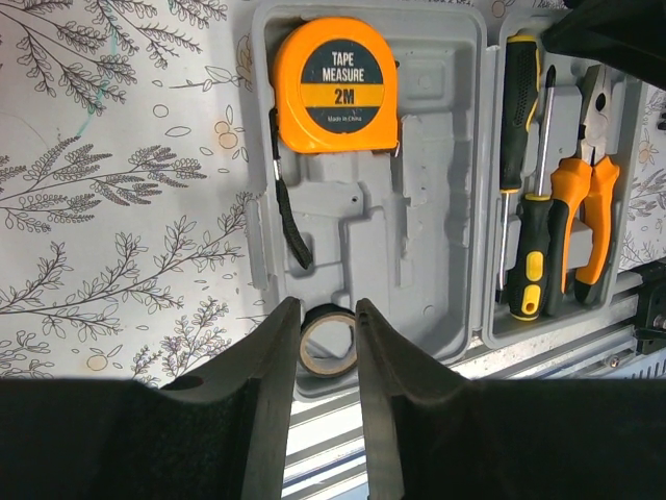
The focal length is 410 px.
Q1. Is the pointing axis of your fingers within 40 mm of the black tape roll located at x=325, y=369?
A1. No.

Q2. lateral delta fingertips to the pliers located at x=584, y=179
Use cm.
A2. Right 16.2 cm.

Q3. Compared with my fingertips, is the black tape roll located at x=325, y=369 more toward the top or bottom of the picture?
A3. Bottom.

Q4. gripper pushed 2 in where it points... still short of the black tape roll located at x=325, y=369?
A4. No.

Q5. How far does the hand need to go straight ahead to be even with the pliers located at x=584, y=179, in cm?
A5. 11.7 cm.

